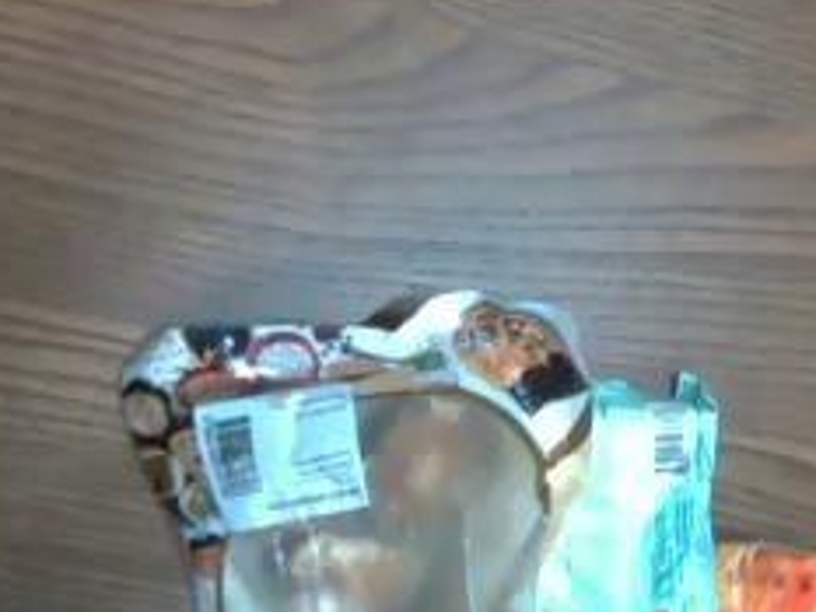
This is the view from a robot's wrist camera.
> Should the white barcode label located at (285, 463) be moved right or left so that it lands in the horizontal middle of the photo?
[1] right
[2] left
1
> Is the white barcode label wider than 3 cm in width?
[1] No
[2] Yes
2
